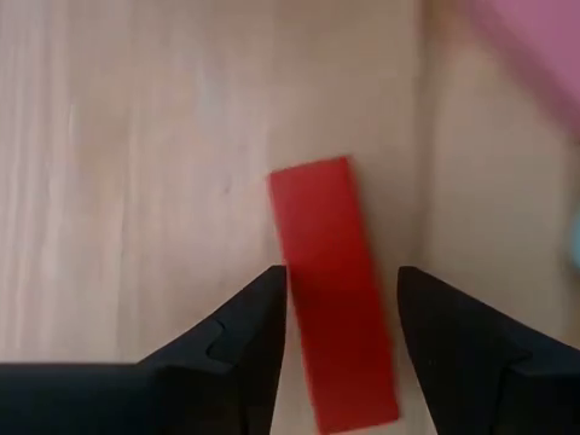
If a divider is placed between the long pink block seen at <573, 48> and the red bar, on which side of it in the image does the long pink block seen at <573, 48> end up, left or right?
right
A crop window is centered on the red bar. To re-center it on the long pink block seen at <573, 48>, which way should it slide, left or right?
right
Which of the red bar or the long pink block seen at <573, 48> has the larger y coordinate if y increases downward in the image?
the red bar
